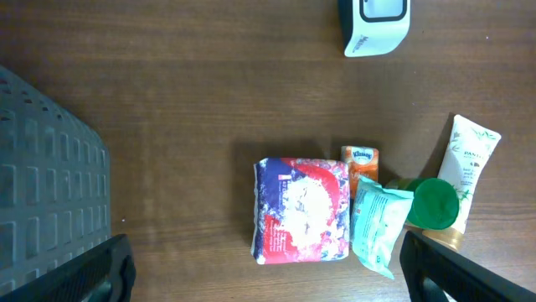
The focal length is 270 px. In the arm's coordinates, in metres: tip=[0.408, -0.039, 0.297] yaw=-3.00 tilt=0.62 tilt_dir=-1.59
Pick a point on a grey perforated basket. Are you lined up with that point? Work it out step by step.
Grey perforated basket: at (54, 158)
Where the gripper would land if it went straight down: (244, 206)
Offset right in the image ~ -0.177 m
Offset up in the image ~ 0.046 m
Image right, in the arm's axes = (cos(yaw), sin(yaw)) = (cos(-3.00), sin(-3.00)) = (-0.990, -0.141)
Image up, in the arm's axes = (-sin(yaw), cos(yaw)) = (0.141, -0.990)
Move = offset right * image right + offset up * image up = -0.177 * (-0.990, -0.141) + 0.046 * (0.141, -0.990) = (0.182, -0.021) m
New position = tip + move = (0.408, -0.039) + (0.182, -0.021) = (0.590, -0.060) m
Length of the move = sqrt(0.182**2 + (-0.021)**2) = 0.183 m
Lined up (within 0.02 m)? 0.183 >= 0.02, so no
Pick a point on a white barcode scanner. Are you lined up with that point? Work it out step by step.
White barcode scanner: at (374, 19)
Where the gripper would land if it went straight down: (244, 206)
Offset right in the image ~ 0.177 m
Offset up in the image ~ 0.267 m
Image right, in the arm's axes = (cos(yaw), sin(yaw)) = (cos(-3.00), sin(-3.00)) = (-0.990, -0.141)
Image up, in the arm's axes = (-sin(yaw), cos(yaw)) = (0.141, -0.990)
Move = offset right * image right + offset up * image up = 0.177 * (-0.990, -0.141) + 0.267 * (0.141, -0.990) = (-0.138, -0.289) m
New position = tip + move = (0.408, -0.039) + (-0.138, -0.289) = (0.270, -0.328) m
Length of the move = sqrt((-0.138)**2 + (-0.289)**2) = 0.320 m
Lined up (within 0.02 m)? 0.320 >= 0.02, so no
